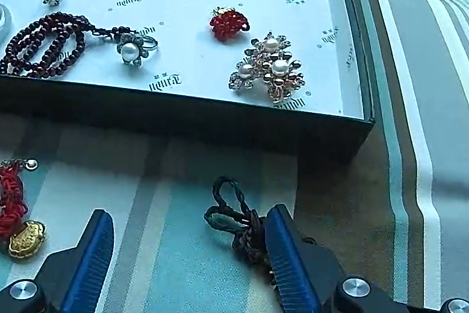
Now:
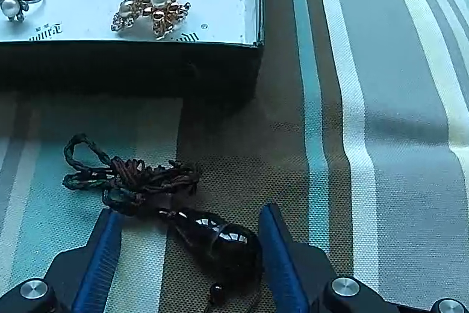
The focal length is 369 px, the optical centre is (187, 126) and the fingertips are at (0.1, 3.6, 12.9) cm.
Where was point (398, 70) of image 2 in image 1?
[455, 139]
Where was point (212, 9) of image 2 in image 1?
[313, 79]
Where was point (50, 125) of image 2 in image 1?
[178, 169]
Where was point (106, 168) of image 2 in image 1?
[243, 216]
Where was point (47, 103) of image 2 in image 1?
[173, 148]
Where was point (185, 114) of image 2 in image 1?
[299, 170]
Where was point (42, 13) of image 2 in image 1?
[156, 61]
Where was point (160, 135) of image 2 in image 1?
[280, 186]
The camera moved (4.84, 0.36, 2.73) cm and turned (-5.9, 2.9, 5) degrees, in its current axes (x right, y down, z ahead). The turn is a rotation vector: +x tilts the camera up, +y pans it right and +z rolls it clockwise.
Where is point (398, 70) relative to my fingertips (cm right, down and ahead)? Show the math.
Match in image 1: (455, 139)
Lens distortion: too large to triangulate
Depth by eye ≈ 16.0 cm
Right of the camera ≈ 10.5 cm
Down from the camera ≈ -2.8 cm
Offset = (right, down, depth) − fingertips = (10.5, -2.8, 16.0) − (0.1, 3.6, 12.9) = (10.4, -6.4, 3.1) cm
Between the fingers? no
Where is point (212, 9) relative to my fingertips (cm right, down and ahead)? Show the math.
Match in image 1: (313, 79)
Lens distortion: too large to triangulate
Depth by eye ≈ 18.3 cm
Right of the camera ≈ 1.3 cm
Down from the camera ≈ -6.0 cm
Offset = (right, down, depth) − fingertips = (1.3, -6.0, 18.3) − (0.1, 3.6, 12.9) = (1.2, -9.6, 5.4) cm
Between the fingers? no
